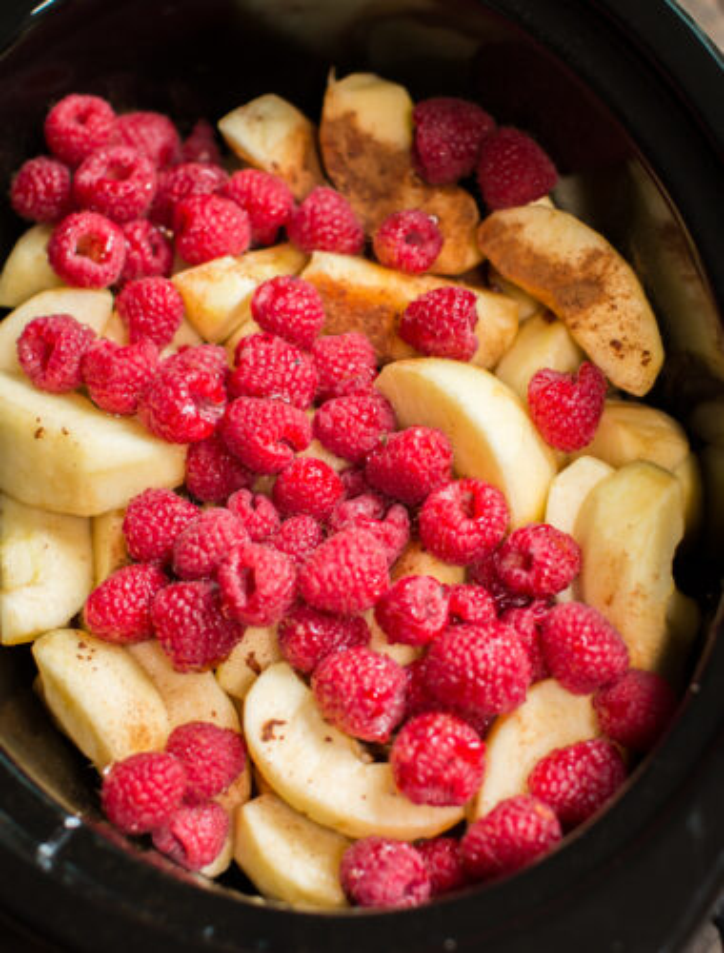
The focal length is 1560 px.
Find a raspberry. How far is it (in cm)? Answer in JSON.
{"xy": [578, 780], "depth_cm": 36.1}
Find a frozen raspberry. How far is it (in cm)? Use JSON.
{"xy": [509, 837], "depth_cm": 34.8}
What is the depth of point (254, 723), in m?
0.378
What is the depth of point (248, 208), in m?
0.440
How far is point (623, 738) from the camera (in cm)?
37.0
